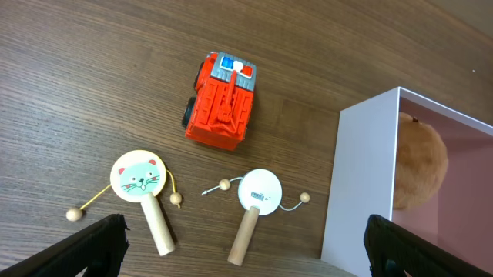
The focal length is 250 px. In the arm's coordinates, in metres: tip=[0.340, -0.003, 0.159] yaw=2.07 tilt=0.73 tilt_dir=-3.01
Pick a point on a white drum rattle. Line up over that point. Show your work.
White drum rattle: at (260, 188)
Going straight down, the gripper lands at: (194, 204)
Offset right in the image ≈ 0.069 m
Offset up in the image ≈ 0.018 m
Image right, in the arm's axes = (cos(yaw), sin(yaw)) = (cos(2.07), sin(2.07)) = (-0.479, 0.878)
Image up, in the arm's axes = (-sin(yaw), cos(yaw)) = (-0.878, -0.479)
Move = offset right · image right + offset up · image up = 0.069 · (-0.479, 0.878) + 0.018 · (-0.878, -0.479) = (-0.049, 0.052) m
Target = tip + move = (0.340, -0.003) + (-0.049, 0.052) = (0.291, 0.049) m
Length of the move = √((-0.049)² + 0.052²) = 0.071 m
Lined up before moving (within 0.02 m)? 0.071 ≥ 0.02, so no
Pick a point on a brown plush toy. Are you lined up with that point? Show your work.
Brown plush toy: at (421, 165)
Going straight down, the gripper lands at: (194, 204)
Offset right in the image ≈ 0.212 m
Offset up in the image ≈ 0.042 m
Image right, in the arm's axes = (cos(yaw), sin(yaw)) = (cos(2.07), sin(2.07)) = (-0.479, 0.878)
Image up, in the arm's axes = (-sin(yaw), cos(yaw)) = (-0.878, -0.479)
Move = offset right · image right + offset up · image up = 0.212 · (-0.479, 0.878) + 0.042 · (-0.878, -0.479) = (-0.138, 0.166) m
Target = tip + move = (0.340, -0.003) + (-0.138, 0.166) = (0.202, 0.163) m
Length of the move = √((-0.138)² + 0.166²) = 0.216 m
Lined up (within 0.02 m)? 0.216 ≥ 0.02, so no
